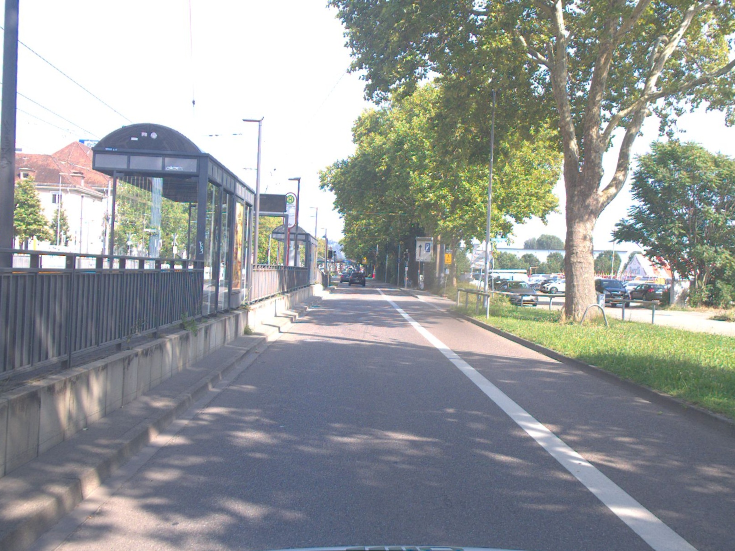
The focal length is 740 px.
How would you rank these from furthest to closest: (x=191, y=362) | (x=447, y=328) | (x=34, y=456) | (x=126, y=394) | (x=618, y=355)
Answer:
(x=447, y=328), (x=618, y=355), (x=191, y=362), (x=126, y=394), (x=34, y=456)

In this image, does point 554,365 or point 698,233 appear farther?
point 698,233

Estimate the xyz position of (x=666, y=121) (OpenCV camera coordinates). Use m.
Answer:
(11.14, -5.45, 27.60)

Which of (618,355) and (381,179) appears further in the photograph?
(381,179)

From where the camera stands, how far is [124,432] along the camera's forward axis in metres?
6.16

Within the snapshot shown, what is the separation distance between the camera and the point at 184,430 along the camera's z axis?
6811mm

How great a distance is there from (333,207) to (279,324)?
155 ft

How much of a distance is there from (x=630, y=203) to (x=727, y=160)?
5592 millimetres

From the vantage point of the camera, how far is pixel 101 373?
662 cm

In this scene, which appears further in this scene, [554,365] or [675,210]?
[675,210]

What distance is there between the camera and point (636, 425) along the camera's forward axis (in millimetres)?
7363

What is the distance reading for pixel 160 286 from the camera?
906cm

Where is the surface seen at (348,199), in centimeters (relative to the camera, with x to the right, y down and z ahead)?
(-164, -631, 6414)

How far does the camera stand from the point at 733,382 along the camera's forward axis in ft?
29.7

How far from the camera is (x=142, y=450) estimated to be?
20.0 ft

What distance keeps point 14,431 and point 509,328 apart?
1453cm

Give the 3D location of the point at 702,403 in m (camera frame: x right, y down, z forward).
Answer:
(3.68, 1.34, 8.16)

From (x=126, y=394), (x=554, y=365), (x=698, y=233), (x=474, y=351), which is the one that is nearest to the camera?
(x=126, y=394)

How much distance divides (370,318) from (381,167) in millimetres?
35315

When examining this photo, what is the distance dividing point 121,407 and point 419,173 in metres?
40.6

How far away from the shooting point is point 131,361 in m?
7.51

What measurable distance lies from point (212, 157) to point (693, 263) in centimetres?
3710

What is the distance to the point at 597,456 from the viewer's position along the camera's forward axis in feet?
20.2
